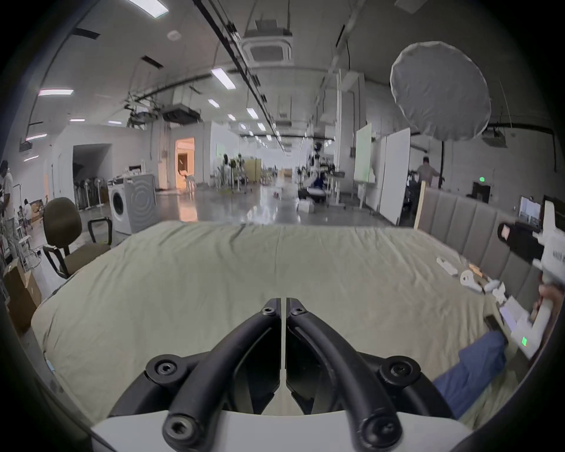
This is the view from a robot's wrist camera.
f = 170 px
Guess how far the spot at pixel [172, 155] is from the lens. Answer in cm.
601.6 centimetres
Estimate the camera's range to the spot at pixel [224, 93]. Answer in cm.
520.4 centimetres
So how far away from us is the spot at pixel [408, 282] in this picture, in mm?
486 millimetres
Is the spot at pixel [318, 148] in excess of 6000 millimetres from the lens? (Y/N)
N
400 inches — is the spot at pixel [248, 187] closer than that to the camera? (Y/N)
Y
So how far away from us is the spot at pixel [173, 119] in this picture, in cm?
490.1 centimetres
